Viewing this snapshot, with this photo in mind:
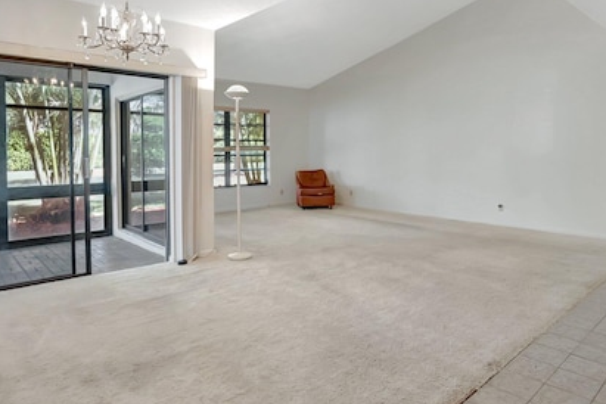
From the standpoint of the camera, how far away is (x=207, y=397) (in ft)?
7.87

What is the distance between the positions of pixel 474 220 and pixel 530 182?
46.0 inches

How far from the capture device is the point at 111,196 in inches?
255

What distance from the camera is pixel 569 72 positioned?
19.7 ft

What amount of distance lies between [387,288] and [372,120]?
17.8 ft

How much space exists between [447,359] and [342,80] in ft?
24.5

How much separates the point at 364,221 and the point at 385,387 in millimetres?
5166

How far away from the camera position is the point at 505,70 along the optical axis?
21.9 ft

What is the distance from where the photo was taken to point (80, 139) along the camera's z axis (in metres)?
4.47

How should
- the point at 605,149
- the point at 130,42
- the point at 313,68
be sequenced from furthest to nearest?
the point at 313,68
the point at 605,149
the point at 130,42

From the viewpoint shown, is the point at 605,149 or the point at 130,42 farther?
the point at 605,149

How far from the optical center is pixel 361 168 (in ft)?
29.9

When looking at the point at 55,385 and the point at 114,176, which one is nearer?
the point at 55,385

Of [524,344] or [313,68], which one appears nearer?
[524,344]

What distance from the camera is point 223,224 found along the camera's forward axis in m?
7.44

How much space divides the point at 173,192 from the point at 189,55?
1.62m

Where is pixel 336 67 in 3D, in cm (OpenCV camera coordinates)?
(74, -292, 885)

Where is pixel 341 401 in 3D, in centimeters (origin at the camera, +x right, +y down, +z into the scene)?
(20, 103, 233)

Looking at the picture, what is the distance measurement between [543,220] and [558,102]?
183 centimetres

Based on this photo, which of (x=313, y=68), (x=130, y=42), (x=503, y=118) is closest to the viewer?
(x=130, y=42)

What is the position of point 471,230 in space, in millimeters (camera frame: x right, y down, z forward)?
(2647, 431, 6642)

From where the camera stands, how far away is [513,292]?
152 inches

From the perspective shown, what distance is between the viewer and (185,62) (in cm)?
477
